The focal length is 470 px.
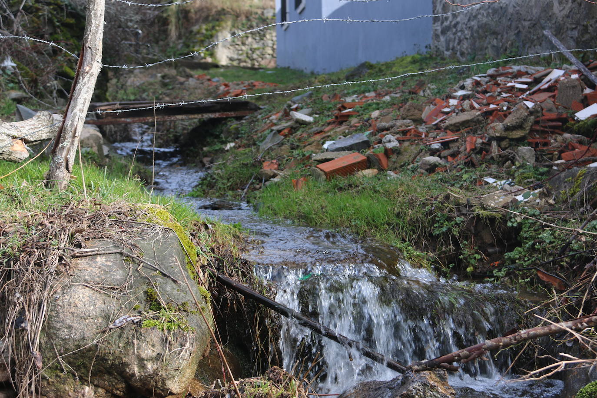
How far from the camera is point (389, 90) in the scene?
884cm

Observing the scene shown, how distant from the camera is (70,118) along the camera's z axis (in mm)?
3746

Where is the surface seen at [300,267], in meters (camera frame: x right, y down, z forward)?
(0.02, 0.57, 3.92)

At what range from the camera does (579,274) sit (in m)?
3.81

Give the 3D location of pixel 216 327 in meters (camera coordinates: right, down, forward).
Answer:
(-0.55, 0.87, 3.20)

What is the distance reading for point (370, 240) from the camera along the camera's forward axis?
4.79 meters

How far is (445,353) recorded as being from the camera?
3.67m

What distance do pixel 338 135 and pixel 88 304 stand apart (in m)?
5.55

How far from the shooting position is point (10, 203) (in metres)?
3.29

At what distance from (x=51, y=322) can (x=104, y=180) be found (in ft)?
6.70

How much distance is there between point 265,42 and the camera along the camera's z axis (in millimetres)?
20438

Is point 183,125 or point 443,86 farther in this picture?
point 183,125

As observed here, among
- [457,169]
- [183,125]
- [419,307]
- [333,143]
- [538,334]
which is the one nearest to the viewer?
[538,334]

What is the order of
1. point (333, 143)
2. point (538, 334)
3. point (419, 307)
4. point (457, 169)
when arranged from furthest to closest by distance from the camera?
point (333, 143) > point (457, 169) > point (419, 307) > point (538, 334)

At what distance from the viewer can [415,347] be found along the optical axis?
3654 millimetres

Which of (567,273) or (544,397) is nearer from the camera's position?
(544,397)

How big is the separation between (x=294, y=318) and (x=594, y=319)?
171 cm

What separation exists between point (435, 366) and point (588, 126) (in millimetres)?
4299

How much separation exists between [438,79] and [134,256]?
7215 mm

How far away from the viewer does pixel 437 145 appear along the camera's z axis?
6.35m

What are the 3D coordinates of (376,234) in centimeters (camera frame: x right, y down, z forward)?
(79, 37, 487)

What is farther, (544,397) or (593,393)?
(544,397)

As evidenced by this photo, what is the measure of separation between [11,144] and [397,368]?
375 centimetres
